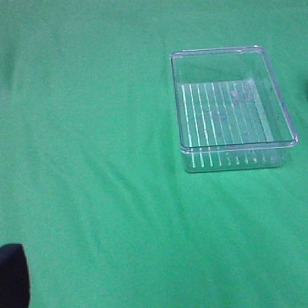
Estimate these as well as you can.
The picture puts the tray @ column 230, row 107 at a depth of 53 centimetres.
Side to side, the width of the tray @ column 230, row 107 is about 14 centimetres.
